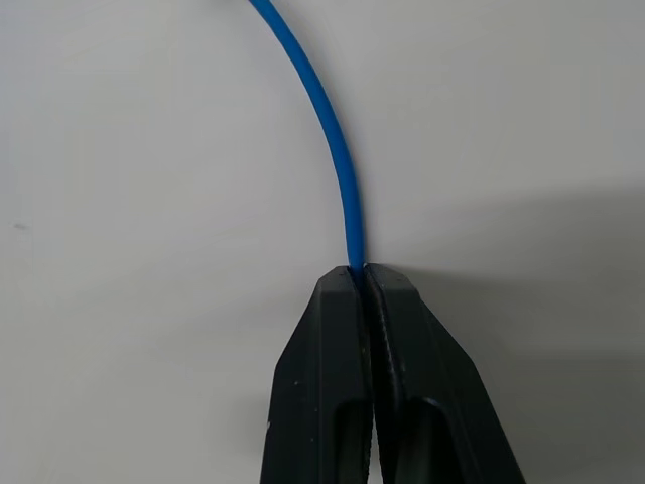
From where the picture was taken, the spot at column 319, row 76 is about 0.101 m away.
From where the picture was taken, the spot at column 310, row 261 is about 0.102 m away.
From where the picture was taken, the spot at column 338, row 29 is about 0.101 m away.
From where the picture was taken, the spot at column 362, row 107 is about 0.099 m away.
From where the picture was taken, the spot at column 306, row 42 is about 0.102 m away.
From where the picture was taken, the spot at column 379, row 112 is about 0.099 m away.
